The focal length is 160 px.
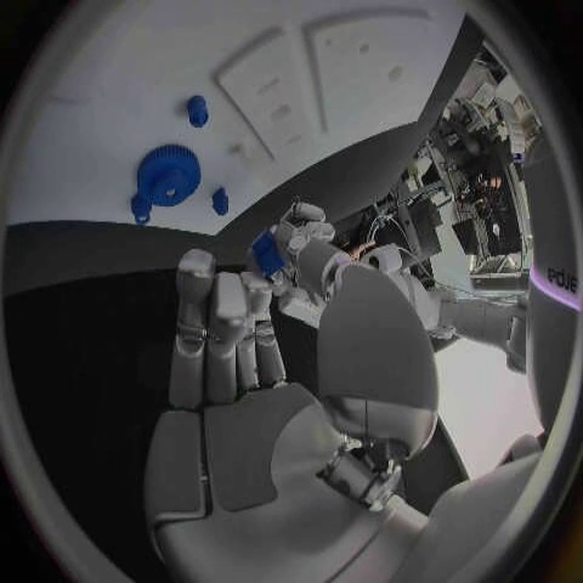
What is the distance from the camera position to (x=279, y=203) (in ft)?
1.00

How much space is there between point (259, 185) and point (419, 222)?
1.41 meters

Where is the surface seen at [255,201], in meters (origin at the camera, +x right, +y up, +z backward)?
(-0.050, 0.117, -0.250)

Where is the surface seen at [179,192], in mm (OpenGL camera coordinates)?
(-99, 73, -122)

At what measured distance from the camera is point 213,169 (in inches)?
5.83

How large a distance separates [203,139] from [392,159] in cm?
35.6

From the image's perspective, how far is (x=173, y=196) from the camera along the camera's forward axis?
0.12 m

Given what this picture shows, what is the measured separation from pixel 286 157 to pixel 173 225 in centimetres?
17.2

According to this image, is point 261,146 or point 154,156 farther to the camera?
point 261,146

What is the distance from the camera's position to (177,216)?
0.603ft

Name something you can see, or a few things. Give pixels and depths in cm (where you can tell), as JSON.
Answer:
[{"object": "task board", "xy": [111, 85]}, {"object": "blue gear", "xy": [164, 174], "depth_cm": 10.3}]

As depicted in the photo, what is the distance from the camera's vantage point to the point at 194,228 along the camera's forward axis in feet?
0.77

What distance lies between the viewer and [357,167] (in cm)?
26.4

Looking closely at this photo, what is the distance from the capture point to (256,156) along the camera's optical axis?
160 mm

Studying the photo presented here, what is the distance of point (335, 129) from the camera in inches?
6.07

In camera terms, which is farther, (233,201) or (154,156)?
(233,201)

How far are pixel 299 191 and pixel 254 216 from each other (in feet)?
0.32

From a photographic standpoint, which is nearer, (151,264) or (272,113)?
(272,113)
